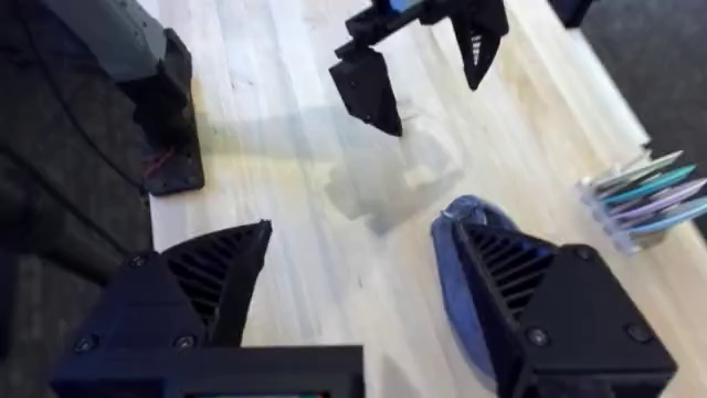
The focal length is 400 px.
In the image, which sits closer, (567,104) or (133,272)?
(133,272)

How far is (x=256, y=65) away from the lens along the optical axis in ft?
2.110

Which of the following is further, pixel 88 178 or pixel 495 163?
pixel 88 178

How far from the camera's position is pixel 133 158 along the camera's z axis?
163.0cm

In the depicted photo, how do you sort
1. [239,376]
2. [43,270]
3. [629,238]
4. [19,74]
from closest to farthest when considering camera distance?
[239,376], [629,238], [43,270], [19,74]

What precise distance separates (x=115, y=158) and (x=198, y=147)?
1301 mm

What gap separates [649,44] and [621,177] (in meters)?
2.145

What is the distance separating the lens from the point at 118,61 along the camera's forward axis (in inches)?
16.76

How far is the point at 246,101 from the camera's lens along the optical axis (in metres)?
0.612

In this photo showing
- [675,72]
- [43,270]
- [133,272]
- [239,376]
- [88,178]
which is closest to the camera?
[239,376]

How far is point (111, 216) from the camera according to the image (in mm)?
1517

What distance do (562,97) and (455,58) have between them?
0.648 feet

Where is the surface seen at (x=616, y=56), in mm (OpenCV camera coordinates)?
(1327, -700, 2073)

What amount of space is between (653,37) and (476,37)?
2.411m

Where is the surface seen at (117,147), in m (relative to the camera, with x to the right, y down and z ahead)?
(-0.978, -0.185, 1.641)

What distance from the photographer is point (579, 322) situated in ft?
0.365

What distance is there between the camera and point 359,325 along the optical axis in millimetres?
496

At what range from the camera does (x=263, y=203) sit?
54.7 cm

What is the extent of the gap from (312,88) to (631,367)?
0.595 metres

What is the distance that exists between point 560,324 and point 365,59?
0.293 metres

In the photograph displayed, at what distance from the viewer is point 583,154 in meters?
0.653

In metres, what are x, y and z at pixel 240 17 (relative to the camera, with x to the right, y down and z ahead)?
(-0.199, -0.297, 0.681)
